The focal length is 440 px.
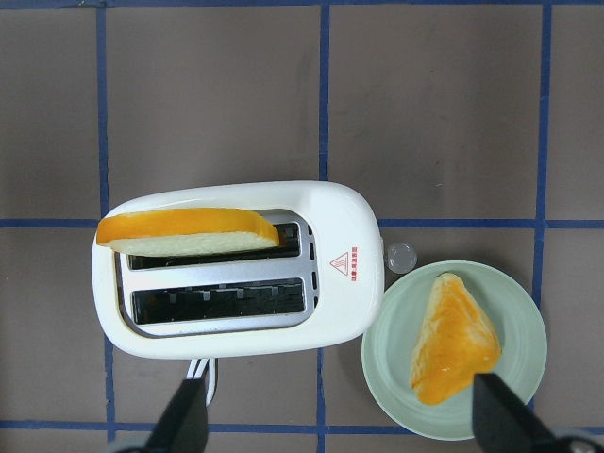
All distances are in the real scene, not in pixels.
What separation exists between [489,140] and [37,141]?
0.501 metres

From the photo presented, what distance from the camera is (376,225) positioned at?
13.01 inches

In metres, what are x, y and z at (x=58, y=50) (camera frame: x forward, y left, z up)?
(0.476, 0.273, 0.190)

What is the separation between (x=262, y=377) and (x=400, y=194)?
0.260 m

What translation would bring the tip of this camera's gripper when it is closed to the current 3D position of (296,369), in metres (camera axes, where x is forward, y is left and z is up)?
(0.341, 0.023, -0.107)

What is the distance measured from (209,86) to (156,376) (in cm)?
33.5

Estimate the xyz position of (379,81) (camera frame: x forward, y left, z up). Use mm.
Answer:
(475, -79, 155)

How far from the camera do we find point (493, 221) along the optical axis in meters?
0.485

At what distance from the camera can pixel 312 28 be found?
0.472 meters

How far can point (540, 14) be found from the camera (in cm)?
46.7

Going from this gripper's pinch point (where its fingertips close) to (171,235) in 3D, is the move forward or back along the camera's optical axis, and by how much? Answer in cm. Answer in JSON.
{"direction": "forward", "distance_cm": 8.6}

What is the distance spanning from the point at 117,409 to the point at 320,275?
346 millimetres

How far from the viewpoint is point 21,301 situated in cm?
50.1

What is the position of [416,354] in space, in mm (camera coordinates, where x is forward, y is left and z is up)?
(468, -117, -140)

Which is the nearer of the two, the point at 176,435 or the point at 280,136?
the point at 176,435

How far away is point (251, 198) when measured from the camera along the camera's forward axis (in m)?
0.325

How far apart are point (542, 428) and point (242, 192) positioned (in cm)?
25.4

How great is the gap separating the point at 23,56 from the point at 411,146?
44.0cm

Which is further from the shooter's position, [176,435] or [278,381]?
[278,381]

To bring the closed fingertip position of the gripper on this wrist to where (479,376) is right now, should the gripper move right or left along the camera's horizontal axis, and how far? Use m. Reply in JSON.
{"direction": "right", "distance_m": 0.045}

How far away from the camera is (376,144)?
0.481 m

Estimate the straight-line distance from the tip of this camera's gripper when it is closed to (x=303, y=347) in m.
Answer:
0.175

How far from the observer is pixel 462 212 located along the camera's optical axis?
1.592 feet

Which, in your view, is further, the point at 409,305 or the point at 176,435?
the point at 409,305

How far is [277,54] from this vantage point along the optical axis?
474 millimetres
